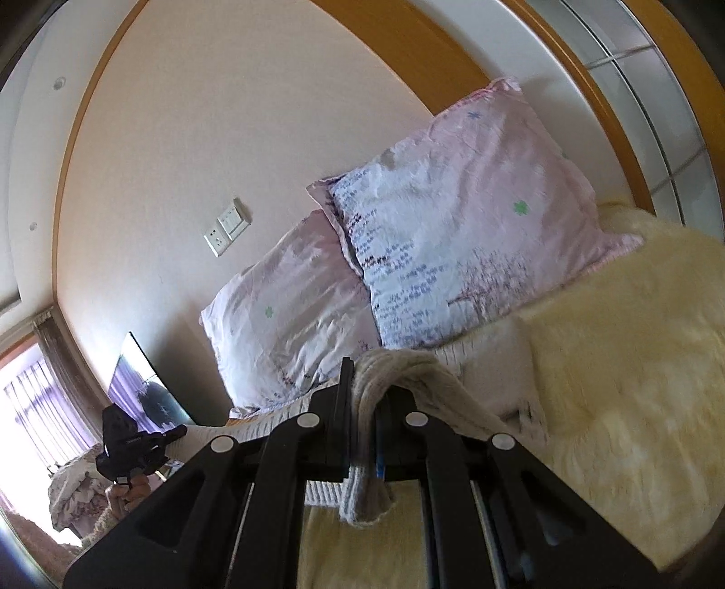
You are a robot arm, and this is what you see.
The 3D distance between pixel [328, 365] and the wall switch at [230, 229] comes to 48.3 cm.
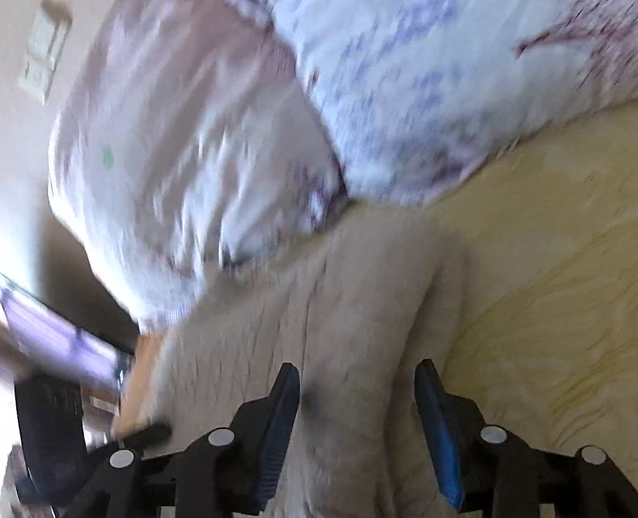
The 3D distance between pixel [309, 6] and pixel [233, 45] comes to 8.7 cm.
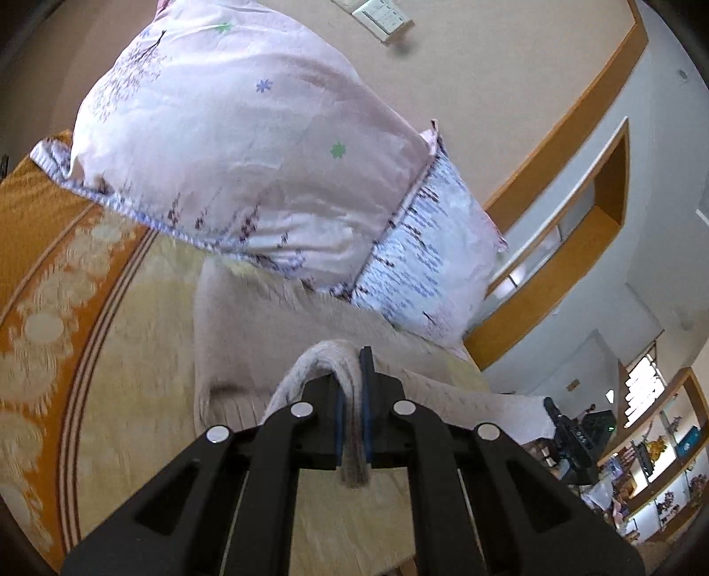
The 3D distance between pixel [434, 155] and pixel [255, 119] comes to 37.6 cm.
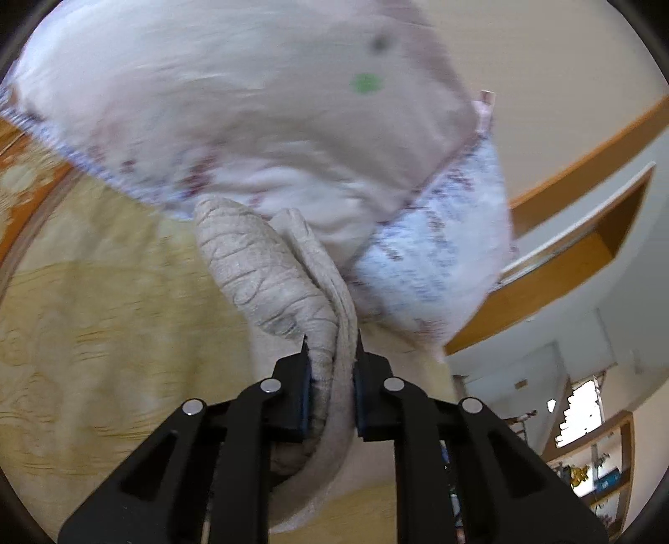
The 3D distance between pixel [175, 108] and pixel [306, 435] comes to 20.7 cm.
